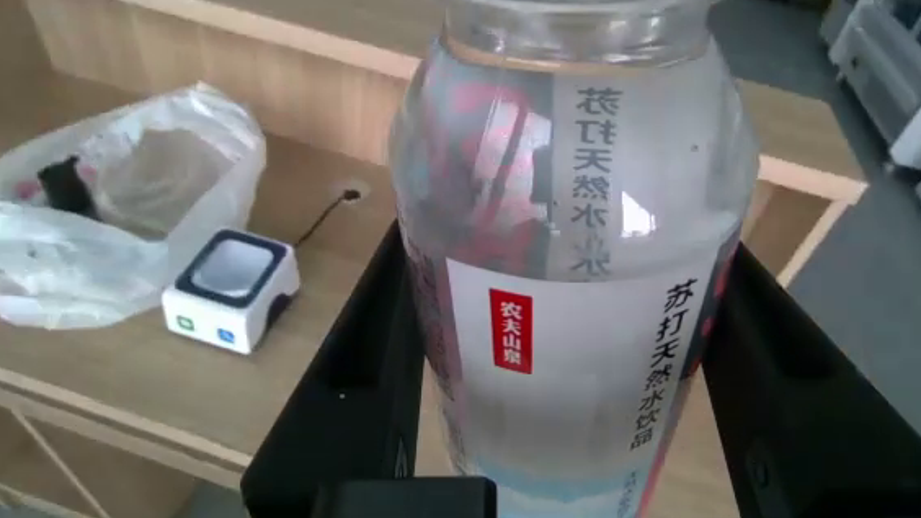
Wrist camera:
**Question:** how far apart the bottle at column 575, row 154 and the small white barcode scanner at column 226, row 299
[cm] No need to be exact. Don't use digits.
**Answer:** Fifty-five centimetres.

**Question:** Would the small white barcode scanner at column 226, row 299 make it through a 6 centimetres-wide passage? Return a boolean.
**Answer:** False

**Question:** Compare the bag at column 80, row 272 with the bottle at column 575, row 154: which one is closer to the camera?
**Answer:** The bottle.

